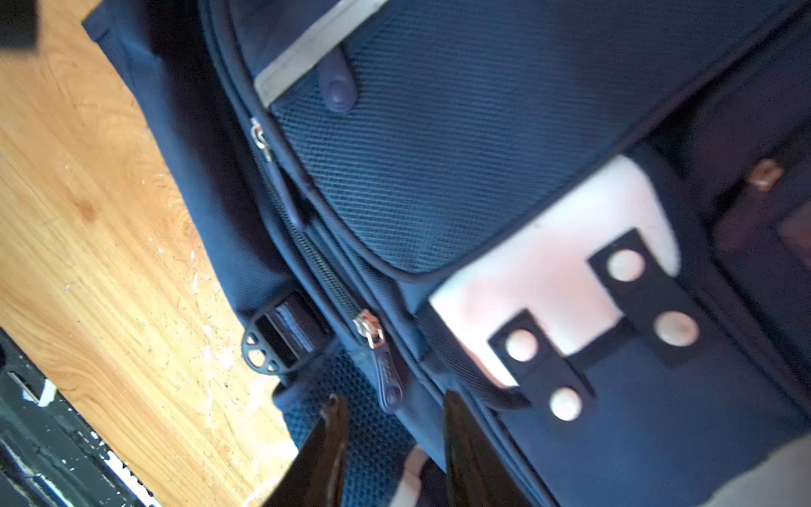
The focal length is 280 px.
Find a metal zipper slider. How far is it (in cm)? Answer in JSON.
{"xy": [370, 330], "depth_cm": 13.8}
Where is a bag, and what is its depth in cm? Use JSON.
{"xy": [508, 213], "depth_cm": 12.5}
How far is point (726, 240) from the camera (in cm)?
12.1
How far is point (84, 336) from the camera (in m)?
0.212
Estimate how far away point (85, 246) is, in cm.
20.4
